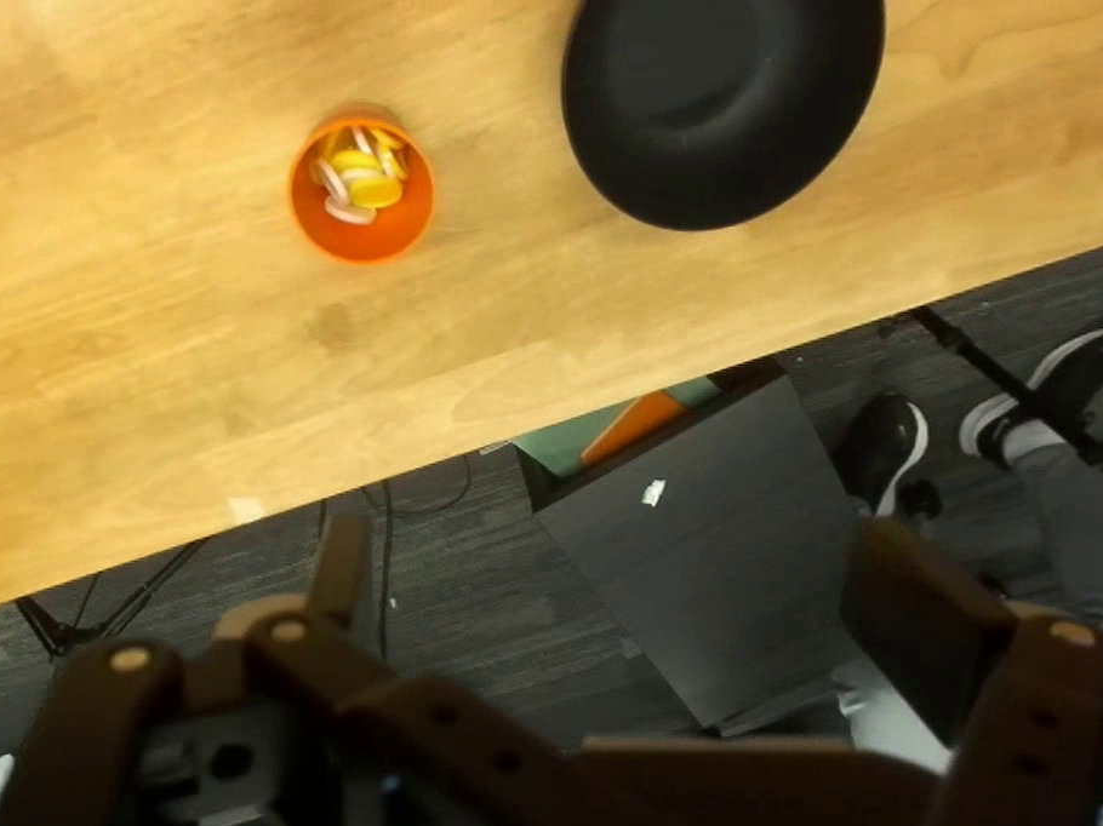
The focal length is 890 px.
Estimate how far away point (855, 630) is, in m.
0.158
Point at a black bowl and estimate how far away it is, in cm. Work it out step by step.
Location: (718, 86)
Endpoints: (564, 115), (861, 115)
Apparent size = 861 - 564 = 297 px
True size: about 16.3 cm
Depth = focal length * true size / apparent size = 890 * 16.3 / 297 = 48.8 cm
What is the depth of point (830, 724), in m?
1.327
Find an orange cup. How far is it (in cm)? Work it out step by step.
Location: (356, 244)
Endpoints: (315, 129), (405, 250)
Apparent size = sqrt((405 - 315)^2 + (250 - 129)^2) = 151 px
True size: about 8.5 cm
Depth = focal length * true size / apparent size = 890 * 8.5 / 151 = 50.1 cm
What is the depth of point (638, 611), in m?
1.165
